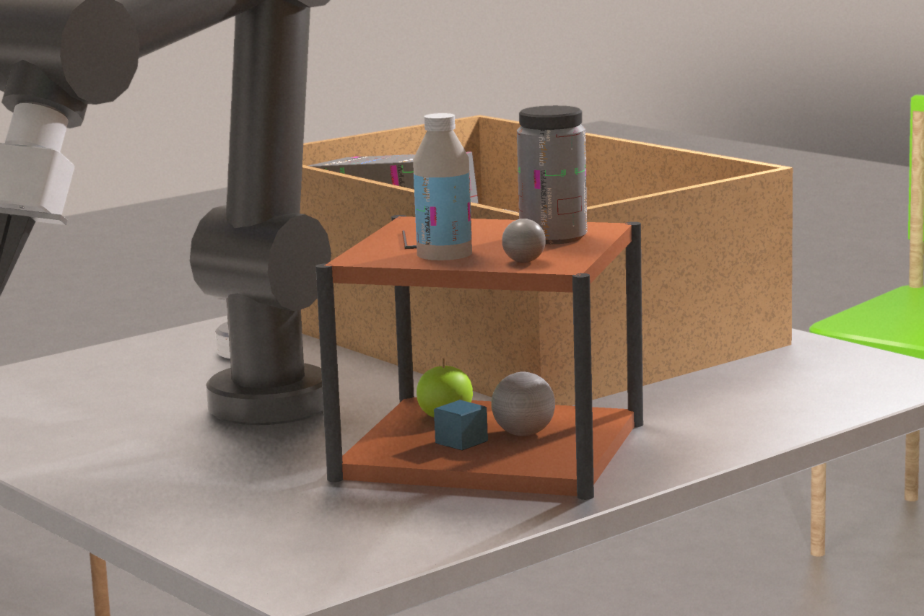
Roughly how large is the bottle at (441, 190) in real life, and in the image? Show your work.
True span ≈ 14.4 cm
Edge pixels: (439, 113), (444, 259)
Span in pixels = √((444 - 439)² + (259 - 113)²) = 146 px
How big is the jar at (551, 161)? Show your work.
True span ≈ 14.0 cm
Edge pixels: (550, 105), (553, 244)
Span in pixels = √((553 - 550)² + (244 - 105)²) = 139 px
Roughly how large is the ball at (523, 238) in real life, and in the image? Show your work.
True span ≈ 4.2 cm
Edge pixels: (523, 218), (523, 262)
Span in pixels = 262 - 218 = 44 px
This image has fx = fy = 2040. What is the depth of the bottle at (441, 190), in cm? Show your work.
Distance from the camera = focal length · true span / span in pixels = 2040 · 14.4 / 146 = 201.2 cm
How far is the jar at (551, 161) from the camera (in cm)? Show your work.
Distance from the camera = focal length · true span / span in pixels = 2040 · 14.0 / 139 = 205.5 cm
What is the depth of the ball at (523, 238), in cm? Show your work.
Distance from the camera = focal length · true span / span in pixels = 2040 · 4.2 / 44 = 194.7 cm
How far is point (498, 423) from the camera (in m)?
2.117
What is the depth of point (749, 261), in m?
2.420
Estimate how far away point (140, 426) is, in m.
2.263
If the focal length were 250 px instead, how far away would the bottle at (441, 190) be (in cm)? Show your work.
Distance from the camera = focal length · true span / span in pixels = 250 · 14.4 / 146 = 24.7 cm
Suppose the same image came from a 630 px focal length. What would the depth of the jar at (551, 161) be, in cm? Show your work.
Distance from the camera = focal length · true span / span in pixels = 630 · 14.0 / 139 = 63.5 cm
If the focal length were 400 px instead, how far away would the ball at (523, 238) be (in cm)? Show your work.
Distance from the camera = focal length · true span / span in pixels = 400 · 4.2 / 44 = 38.2 cm
